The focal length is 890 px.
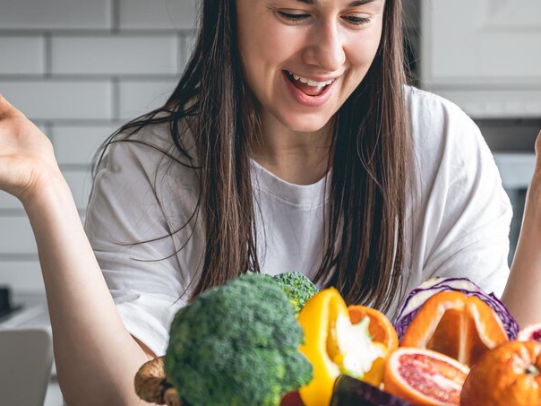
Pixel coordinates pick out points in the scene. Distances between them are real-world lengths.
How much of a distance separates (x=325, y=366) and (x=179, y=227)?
0.63 metres

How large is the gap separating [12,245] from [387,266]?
137 cm

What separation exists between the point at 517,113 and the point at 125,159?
3.60 ft

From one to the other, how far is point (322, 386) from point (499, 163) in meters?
1.50

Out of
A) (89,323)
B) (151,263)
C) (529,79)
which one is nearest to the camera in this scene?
(89,323)

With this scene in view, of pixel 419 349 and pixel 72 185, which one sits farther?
pixel 72 185

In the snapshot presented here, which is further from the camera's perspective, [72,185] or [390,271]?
[72,185]

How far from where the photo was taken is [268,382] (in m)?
0.50

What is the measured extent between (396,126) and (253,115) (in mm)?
200

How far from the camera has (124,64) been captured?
2258 millimetres

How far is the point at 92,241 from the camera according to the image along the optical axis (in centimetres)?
114

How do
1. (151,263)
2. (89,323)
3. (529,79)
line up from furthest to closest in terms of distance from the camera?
(529,79), (151,263), (89,323)

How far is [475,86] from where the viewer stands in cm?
196

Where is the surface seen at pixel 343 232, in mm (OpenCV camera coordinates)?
(98, 40, 1197)

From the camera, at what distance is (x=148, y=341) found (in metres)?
1.01

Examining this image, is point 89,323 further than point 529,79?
No

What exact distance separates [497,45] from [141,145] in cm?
103

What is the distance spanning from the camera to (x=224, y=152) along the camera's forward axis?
1.14 m

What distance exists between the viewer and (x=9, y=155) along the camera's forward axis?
81cm

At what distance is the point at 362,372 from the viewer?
0.58m

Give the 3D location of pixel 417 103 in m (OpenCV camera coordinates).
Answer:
(0.21, -0.14, 1.25)

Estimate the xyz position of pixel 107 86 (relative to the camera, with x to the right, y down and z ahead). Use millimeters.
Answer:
(-412, -294, 2260)

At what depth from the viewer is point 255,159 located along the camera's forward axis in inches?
49.3
